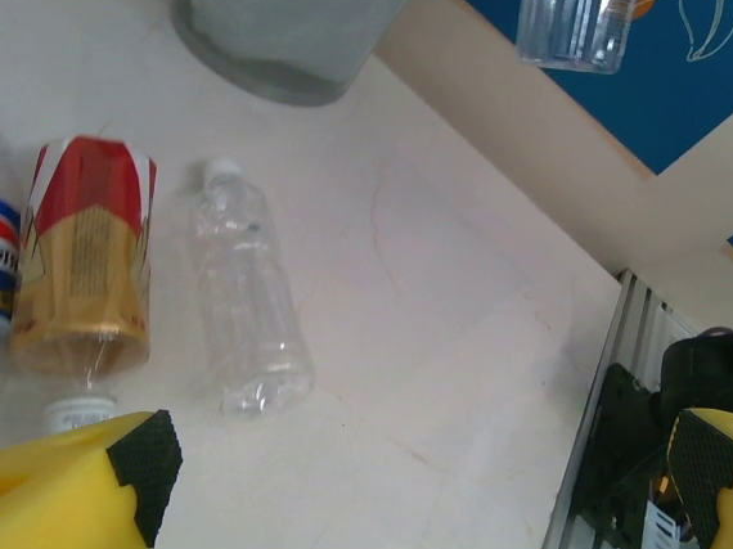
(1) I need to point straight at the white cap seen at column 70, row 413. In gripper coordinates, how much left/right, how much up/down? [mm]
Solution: 169 millimetres to the left / 105 millimetres down.
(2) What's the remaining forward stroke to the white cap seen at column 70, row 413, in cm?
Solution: 11.4 centimetres.
